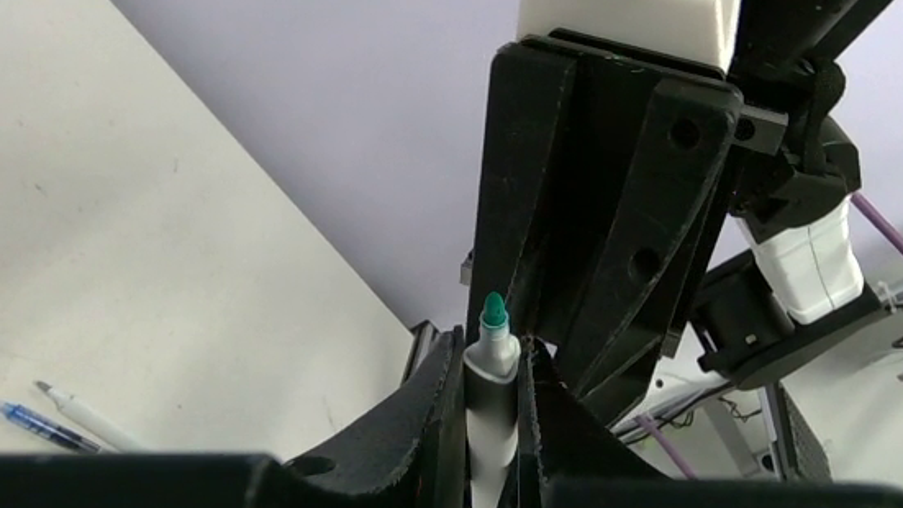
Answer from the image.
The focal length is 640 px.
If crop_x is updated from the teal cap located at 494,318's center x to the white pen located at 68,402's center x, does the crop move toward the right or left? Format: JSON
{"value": "left"}
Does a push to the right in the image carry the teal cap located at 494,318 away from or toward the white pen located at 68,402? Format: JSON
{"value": "away from"}
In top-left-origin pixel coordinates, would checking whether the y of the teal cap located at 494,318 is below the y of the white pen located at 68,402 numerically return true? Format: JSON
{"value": "yes"}
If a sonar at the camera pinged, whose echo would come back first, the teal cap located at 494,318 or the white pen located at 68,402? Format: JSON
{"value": "the teal cap"}
